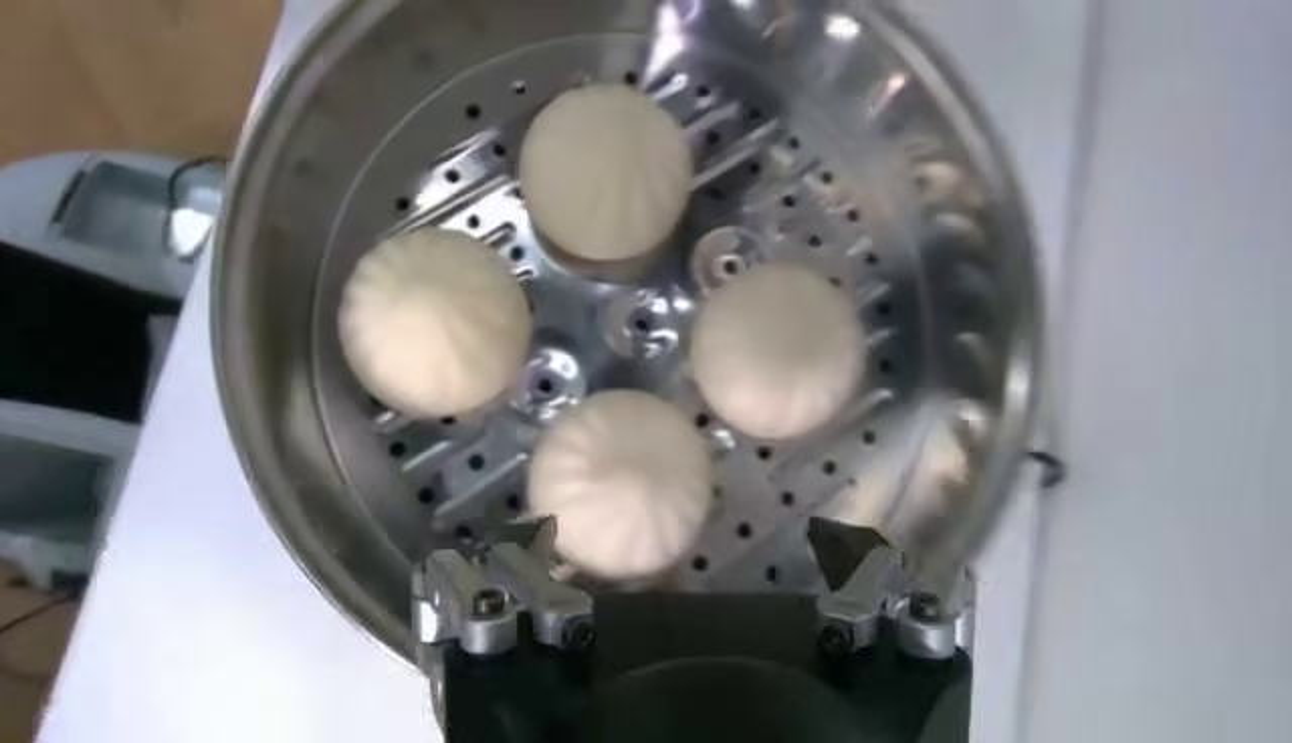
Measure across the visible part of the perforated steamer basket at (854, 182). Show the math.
Physical span ≈ 29.5 cm
Edges: (217, 348), (1032, 246)
Span in pixels = √((1032 - 217)² + (348 - 246)²) = 821 px
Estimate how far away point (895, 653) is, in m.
0.149
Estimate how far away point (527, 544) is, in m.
0.187
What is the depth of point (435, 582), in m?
0.164
